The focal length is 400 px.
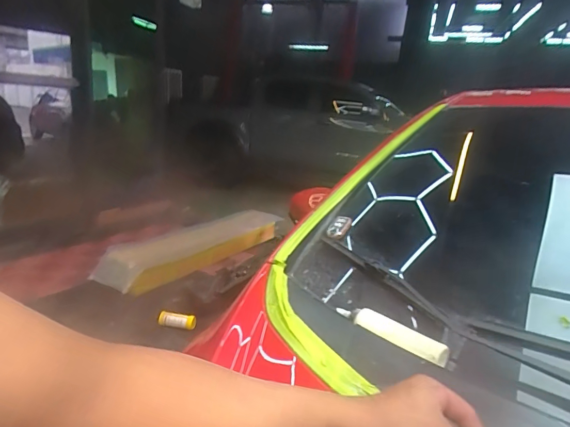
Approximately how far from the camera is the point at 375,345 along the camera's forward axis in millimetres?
640

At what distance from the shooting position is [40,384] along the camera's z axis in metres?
0.256

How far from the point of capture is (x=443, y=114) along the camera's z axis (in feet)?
4.867

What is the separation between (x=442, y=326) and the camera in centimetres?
69.7

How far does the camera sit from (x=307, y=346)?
640mm

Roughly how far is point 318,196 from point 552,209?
1107 mm

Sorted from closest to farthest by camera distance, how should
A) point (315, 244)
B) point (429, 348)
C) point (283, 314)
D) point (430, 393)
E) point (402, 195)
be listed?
point (430, 393) < point (429, 348) < point (283, 314) < point (315, 244) < point (402, 195)

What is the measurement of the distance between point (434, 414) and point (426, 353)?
283 mm

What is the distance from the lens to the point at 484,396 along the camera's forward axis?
1.763 ft

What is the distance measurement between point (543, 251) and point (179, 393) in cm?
211.3

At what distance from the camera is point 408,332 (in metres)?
0.649

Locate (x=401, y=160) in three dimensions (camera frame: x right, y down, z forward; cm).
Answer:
(52.5, -23.7, 179.9)

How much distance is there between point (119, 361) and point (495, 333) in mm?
610

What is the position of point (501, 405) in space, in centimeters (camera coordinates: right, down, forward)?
(28.3, 25.1, 52.4)

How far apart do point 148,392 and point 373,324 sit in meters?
0.456

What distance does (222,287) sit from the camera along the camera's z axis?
9.415 ft

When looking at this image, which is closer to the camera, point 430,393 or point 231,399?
point 231,399

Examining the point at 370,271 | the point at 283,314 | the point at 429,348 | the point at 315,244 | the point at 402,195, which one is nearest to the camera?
the point at 429,348

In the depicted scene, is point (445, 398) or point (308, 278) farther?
point (308, 278)

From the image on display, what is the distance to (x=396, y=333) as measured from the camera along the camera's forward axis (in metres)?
0.655

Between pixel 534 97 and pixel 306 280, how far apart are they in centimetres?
154.8

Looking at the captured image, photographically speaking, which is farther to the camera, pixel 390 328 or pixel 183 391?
pixel 390 328

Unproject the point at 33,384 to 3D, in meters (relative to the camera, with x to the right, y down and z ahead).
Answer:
(-0.159, 0.108, 0.253)
